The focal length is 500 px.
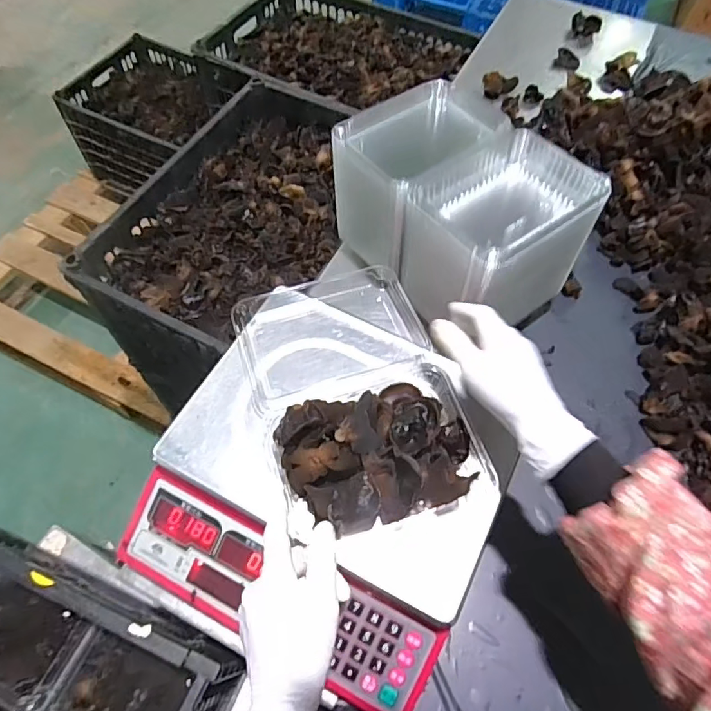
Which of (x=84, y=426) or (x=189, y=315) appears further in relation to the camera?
(x=84, y=426)

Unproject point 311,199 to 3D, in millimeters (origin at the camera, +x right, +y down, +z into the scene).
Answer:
(-75, -265, 857)

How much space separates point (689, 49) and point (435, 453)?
3.266ft

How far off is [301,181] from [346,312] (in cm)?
45.7

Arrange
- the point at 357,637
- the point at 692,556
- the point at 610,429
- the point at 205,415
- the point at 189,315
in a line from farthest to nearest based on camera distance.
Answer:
the point at 189,315, the point at 610,429, the point at 205,415, the point at 357,637, the point at 692,556

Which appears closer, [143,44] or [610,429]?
[610,429]

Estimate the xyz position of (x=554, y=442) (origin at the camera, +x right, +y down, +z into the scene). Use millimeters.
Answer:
(142, 62, 357)

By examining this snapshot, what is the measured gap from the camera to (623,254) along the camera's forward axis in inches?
27.10

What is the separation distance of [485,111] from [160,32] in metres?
1.94

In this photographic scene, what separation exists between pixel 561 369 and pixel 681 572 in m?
0.33

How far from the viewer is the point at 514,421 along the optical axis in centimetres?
37.1

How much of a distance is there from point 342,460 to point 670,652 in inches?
9.56

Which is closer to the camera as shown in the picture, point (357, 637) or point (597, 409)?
point (357, 637)

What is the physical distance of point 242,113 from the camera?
0.98m

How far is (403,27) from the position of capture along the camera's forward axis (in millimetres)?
1122

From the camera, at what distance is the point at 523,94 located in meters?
0.83

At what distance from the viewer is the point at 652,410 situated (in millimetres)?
577

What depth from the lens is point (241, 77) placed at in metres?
1.01

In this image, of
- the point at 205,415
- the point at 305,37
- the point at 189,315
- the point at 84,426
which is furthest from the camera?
the point at 84,426

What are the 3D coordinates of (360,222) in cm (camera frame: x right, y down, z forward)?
(0.6, -16.6, 62.6)

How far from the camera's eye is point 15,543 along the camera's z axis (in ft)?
2.14

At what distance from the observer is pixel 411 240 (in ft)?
1.81

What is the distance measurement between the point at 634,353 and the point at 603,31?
72.2 cm
